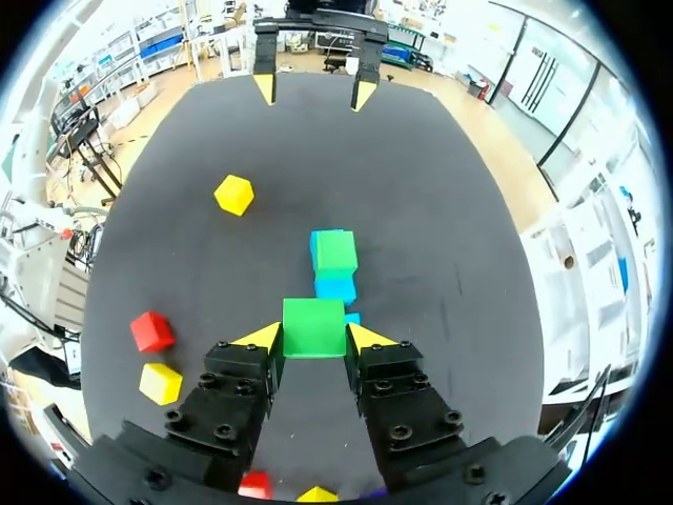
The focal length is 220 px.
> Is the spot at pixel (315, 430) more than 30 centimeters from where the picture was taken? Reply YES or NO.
NO.
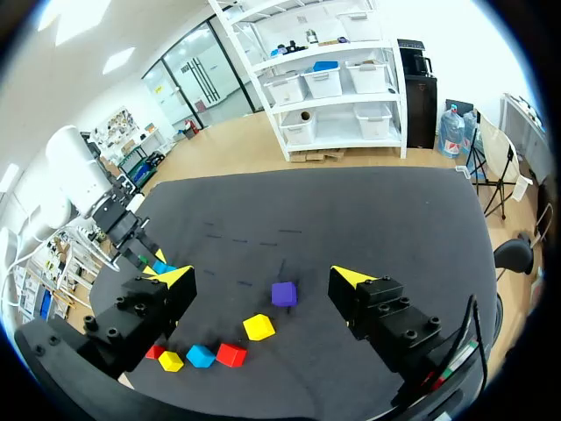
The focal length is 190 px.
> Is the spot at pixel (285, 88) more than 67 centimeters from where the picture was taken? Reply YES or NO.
YES.
